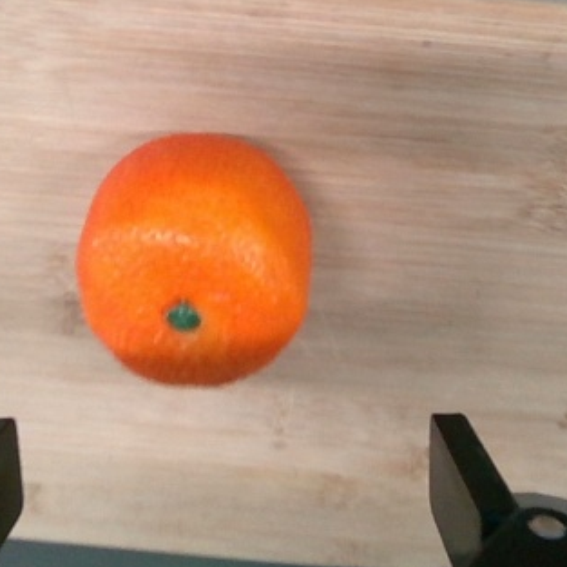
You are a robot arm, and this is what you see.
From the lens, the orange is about 18 cm away.
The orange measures 6 cm across.
